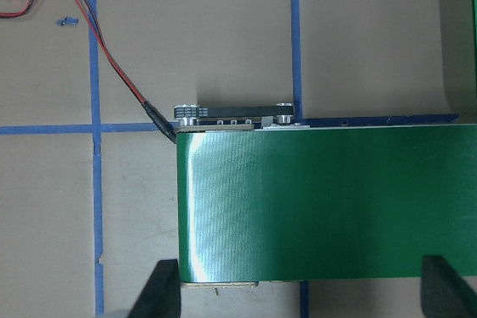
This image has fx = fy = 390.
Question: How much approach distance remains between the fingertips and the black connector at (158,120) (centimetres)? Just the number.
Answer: 30.3

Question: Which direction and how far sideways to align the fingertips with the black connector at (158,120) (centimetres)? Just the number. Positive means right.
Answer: -14.0

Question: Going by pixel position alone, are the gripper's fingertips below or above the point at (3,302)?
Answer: above

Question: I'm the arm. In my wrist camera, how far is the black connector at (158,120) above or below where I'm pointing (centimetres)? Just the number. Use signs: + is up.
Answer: 2.8

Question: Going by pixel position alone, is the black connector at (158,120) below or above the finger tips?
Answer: above

